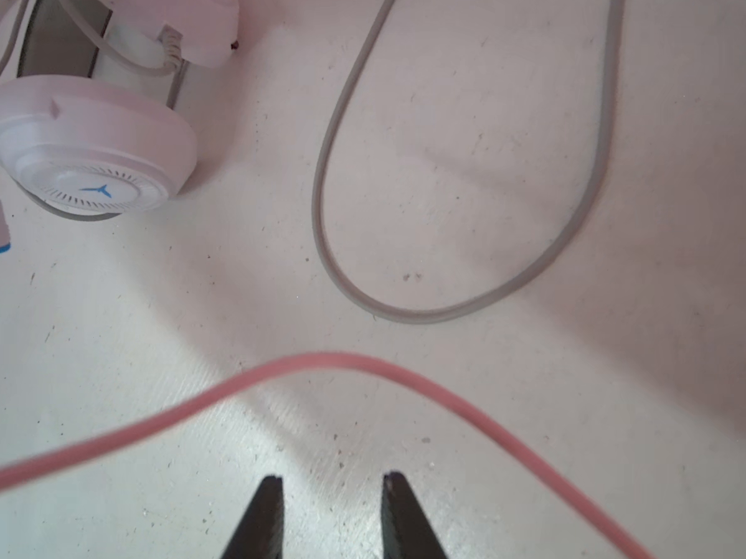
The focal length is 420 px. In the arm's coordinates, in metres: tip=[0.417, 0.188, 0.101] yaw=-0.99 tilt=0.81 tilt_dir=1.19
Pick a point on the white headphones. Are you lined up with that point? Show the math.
White headphones: at (91, 146)
Going straight down, the gripper lands at: (440, 423)
Offset right in the image: about -0.133 m
Offset up in the image: about 0.113 m
Image right, in the arm's axes = (cos(yaw), sin(yaw)) = (cos(-0.99), sin(-0.99)) = (0.549, -0.836)
Image up, in the arm's axes = (-sin(yaw), cos(yaw)) = (0.836, 0.549)
Move = offset right * image right + offset up * image up = -0.133 * (0.549, -0.836) + 0.113 * (0.836, 0.549) = (0.021, 0.173) m
Target = tip + move = (0.417, 0.188) + (0.021, 0.173) = (0.438, 0.361) m
Length of the move = sqrt(0.021^2 + 0.173^2) = 0.174 m
Lined up (within 0.02 m)? 0.174 >= 0.02, so no
